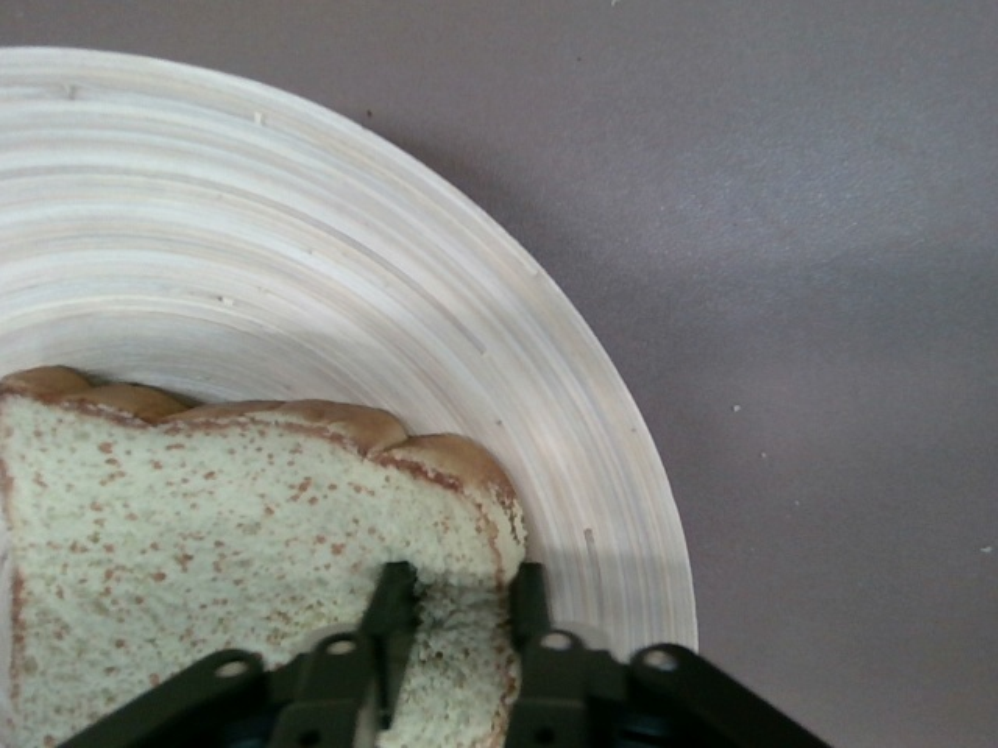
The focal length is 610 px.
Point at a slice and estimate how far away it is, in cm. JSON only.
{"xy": [234, 515], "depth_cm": 15.2}
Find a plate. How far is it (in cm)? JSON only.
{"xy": [312, 250], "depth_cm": 14.3}
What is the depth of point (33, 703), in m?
0.160
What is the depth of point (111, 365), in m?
0.159
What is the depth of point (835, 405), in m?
0.179
